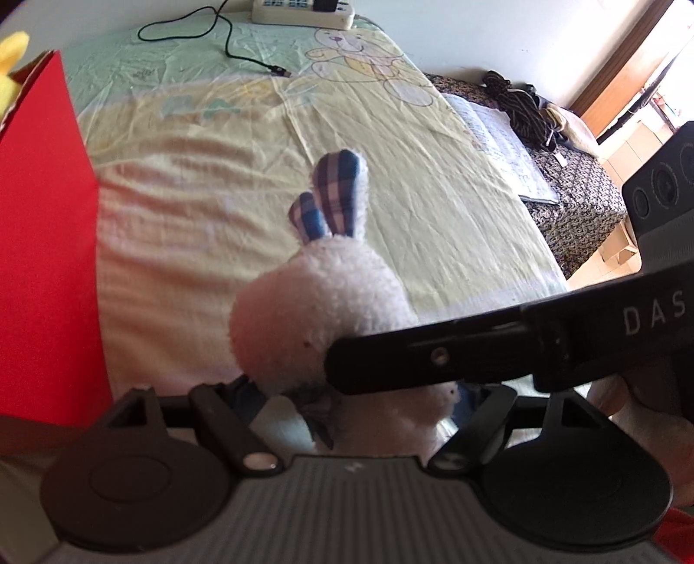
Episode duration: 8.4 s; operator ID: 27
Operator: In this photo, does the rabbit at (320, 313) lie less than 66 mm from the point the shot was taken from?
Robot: Nope
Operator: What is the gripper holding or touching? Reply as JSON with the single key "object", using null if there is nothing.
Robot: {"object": "plush toy"}
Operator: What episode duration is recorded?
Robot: 8.4 s
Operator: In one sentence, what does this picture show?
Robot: A black gripper is positioned at a fluffy, pale plush toy with plaid-lined ears on a cloth-covered surface.
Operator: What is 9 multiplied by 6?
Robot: 9 multiplied by 6 is 54.
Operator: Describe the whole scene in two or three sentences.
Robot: A pale plush toy with blue plaid inside its ears sits on a light, printed cloth, with black gripper parts in the foreground. A red box-like object with something yellow at its top stands on the left, and a black cable and a white power strip lie at the far end. On the right, papers and dark fabric rest on a patterned surface.
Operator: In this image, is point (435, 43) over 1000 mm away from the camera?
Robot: Nope
